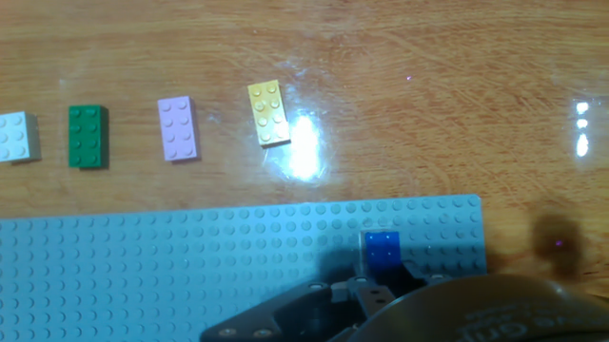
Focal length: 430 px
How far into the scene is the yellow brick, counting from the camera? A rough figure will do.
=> 22cm.
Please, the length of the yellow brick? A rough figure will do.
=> 3cm.
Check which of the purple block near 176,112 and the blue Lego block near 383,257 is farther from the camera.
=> The purple block.
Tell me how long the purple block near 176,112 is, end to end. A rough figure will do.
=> 3cm.
